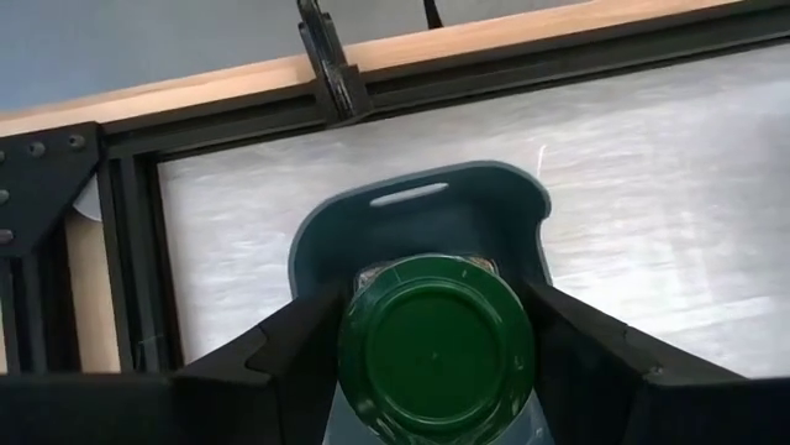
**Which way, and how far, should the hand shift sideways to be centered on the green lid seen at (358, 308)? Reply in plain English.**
The sideways correction needed to align the end effector with the green lid seen at (358, 308) is 1.8 centimeters left.

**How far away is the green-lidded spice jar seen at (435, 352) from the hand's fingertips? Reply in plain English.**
The separation between the fingertips and the green-lidded spice jar seen at (435, 352) measures 2.9 centimeters.

